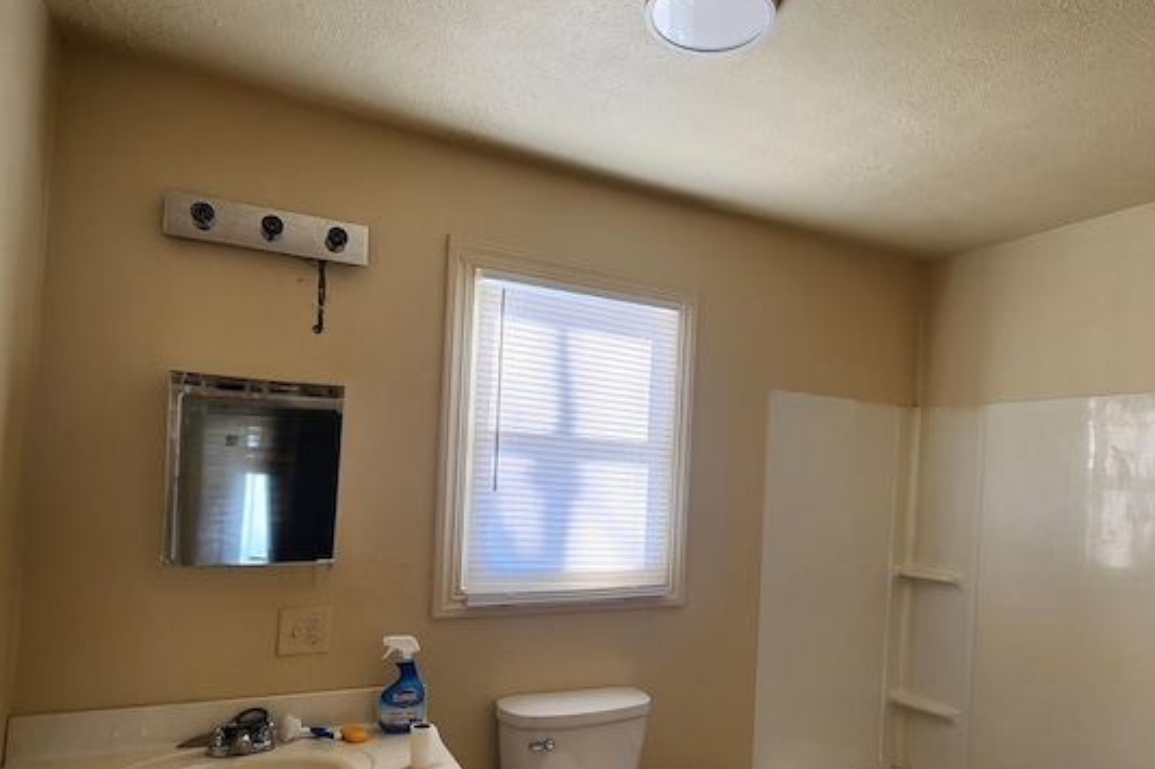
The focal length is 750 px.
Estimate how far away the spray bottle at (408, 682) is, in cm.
197.0
